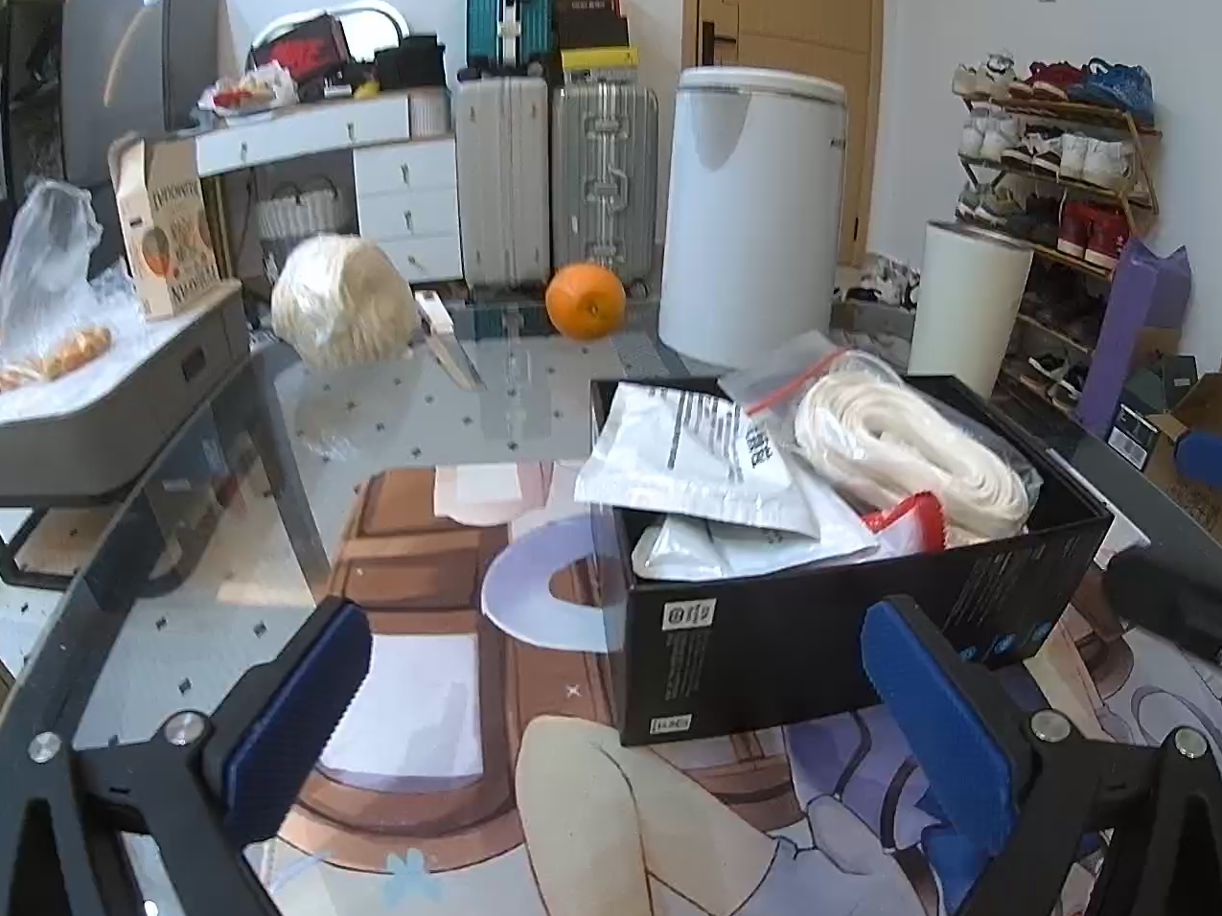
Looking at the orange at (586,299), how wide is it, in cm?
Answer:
6.5 centimeters
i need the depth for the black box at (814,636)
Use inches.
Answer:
5.9 inches
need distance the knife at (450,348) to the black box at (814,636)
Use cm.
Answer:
38.2 centimeters
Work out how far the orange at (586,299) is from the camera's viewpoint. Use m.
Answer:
0.442 meters
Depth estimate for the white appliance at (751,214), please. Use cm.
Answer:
39.2 centimeters
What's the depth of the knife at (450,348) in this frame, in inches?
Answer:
18.1 inches
